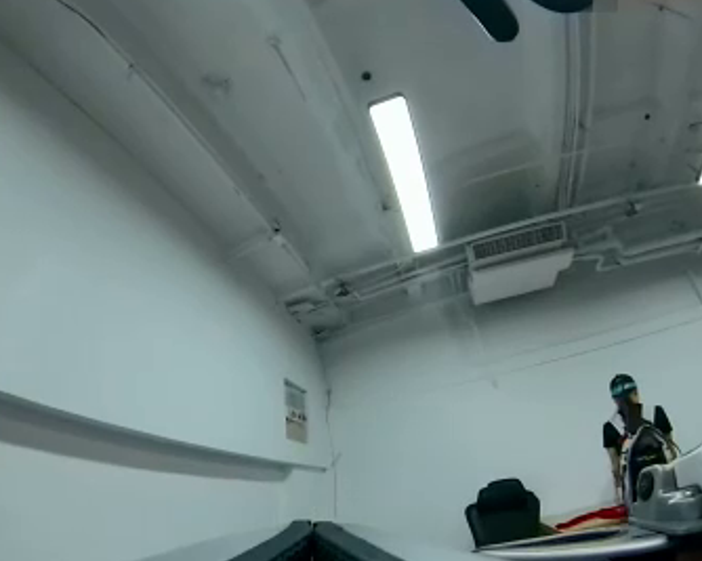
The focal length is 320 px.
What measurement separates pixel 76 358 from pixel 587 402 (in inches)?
144.90

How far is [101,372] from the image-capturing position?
1.07 m

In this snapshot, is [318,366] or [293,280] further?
[318,366]

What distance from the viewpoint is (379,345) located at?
3.36m

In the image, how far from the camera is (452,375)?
295.2 centimetres

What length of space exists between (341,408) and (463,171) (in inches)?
97.42

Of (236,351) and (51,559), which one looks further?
(236,351)

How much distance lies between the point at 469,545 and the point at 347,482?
1.28 m

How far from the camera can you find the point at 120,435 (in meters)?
1.13

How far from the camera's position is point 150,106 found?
1.59 m

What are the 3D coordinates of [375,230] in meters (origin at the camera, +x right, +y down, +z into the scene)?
(0.212, -0.444, 2.869)

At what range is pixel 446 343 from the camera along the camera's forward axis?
10.315ft

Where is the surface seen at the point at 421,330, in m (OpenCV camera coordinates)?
(0.741, 0.507, 3.291)

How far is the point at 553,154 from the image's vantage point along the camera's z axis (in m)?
2.50

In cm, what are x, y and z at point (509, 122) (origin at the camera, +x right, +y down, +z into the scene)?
(118.0, -121.5, 230.4)

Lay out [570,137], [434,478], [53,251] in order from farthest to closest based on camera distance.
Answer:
[434,478] → [570,137] → [53,251]

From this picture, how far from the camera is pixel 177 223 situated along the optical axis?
1976 millimetres

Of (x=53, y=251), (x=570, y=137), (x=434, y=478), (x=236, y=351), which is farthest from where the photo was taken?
(x=434, y=478)

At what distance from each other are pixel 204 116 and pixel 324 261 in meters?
1.61

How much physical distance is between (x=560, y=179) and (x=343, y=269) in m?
2.13

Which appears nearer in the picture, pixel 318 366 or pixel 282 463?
pixel 282 463

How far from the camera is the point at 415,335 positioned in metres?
3.29

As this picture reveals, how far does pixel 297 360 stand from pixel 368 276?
3.579ft
